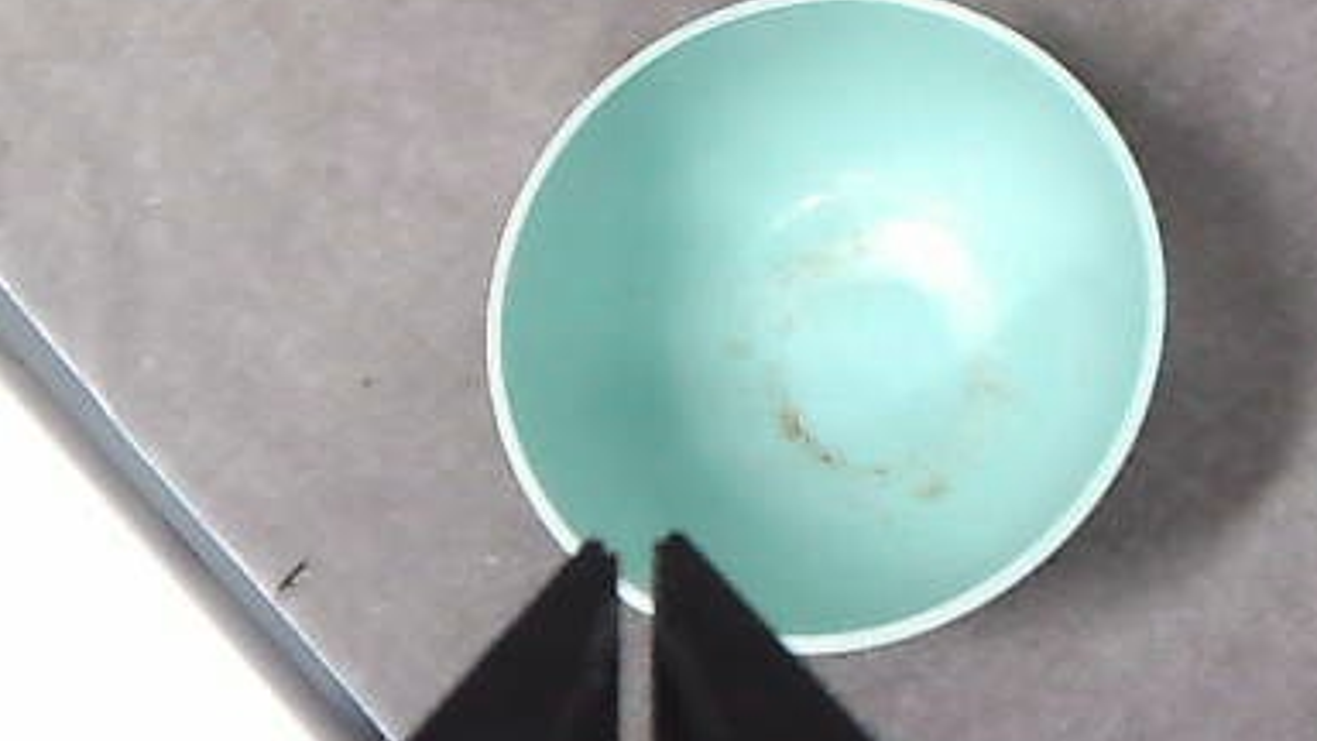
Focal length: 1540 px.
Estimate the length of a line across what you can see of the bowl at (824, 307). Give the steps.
True size ≈ 11.4 cm
Edge pixels: (500, 234), (1149, 396)
Apparent size = √((1149 - 500)² + (396 - 234)²) = 669 px
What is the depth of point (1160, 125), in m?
0.314
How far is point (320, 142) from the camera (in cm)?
38.2
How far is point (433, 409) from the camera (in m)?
0.347
